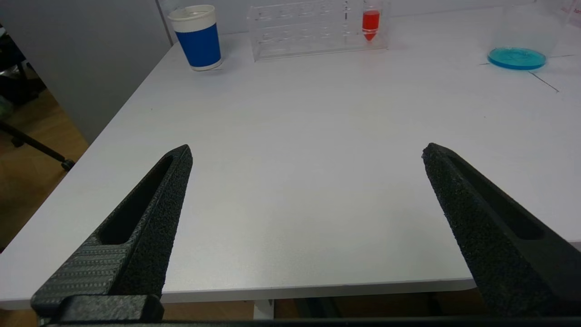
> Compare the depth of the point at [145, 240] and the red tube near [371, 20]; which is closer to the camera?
The point at [145, 240] is nearer.
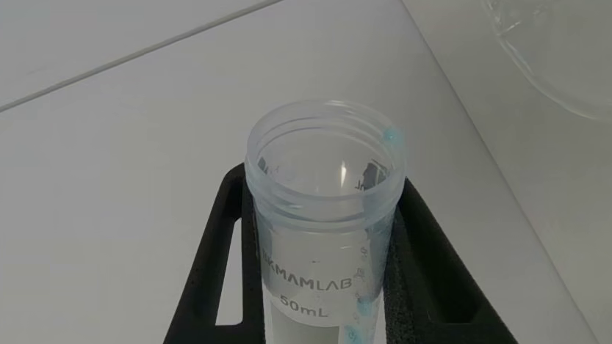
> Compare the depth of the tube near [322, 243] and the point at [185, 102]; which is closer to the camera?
The tube near [322, 243] is nearer.
